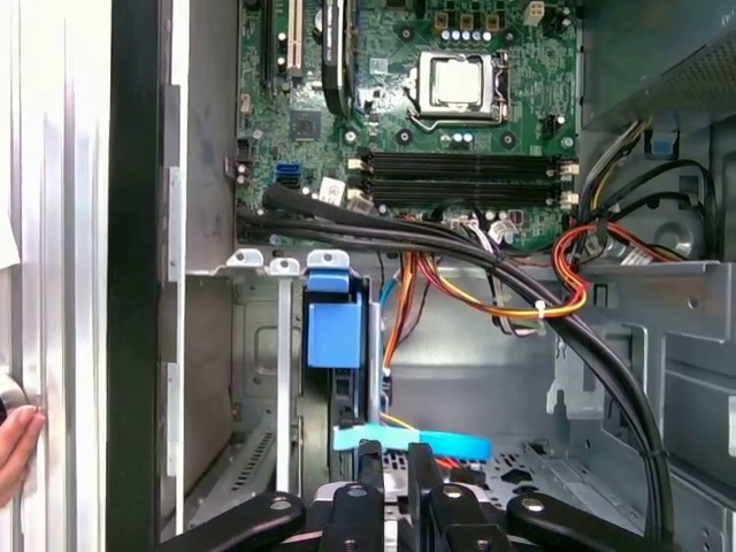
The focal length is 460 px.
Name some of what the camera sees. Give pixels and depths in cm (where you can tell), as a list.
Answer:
- blue flat cable (459, 445)
- disk (336, 328): 18.7 cm

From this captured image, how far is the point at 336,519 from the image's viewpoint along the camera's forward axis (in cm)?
9.6

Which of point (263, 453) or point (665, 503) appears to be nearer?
point (665, 503)

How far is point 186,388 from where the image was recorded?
0.239 m

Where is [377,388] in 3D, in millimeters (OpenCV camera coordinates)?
(4, 47, 200)

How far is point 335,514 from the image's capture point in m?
0.099

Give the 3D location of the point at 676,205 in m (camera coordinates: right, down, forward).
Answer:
(0.234, -0.058, 0.341)

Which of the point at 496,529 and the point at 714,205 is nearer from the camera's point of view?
the point at 496,529

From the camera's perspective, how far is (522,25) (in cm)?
33.0

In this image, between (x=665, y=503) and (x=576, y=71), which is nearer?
(x=665, y=503)

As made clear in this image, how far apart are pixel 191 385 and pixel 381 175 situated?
185 mm

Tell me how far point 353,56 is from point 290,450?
0.788ft

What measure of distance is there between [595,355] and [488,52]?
0.227 metres

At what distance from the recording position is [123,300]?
169 millimetres

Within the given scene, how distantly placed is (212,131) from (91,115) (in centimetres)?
13.4

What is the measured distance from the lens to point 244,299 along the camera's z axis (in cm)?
34.0

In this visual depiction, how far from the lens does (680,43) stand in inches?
9.17

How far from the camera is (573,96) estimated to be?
1.087 ft
